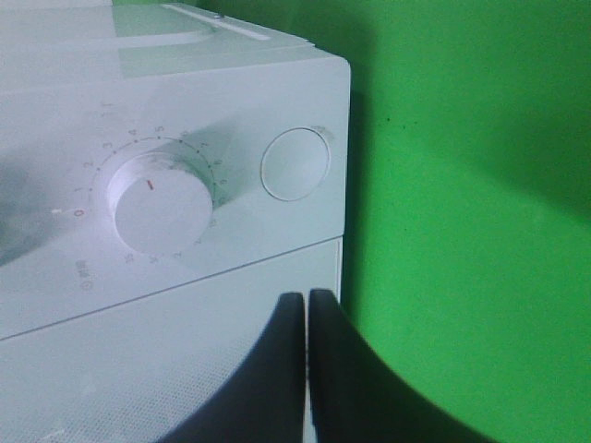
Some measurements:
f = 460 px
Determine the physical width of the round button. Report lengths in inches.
Close to 1.4 in.

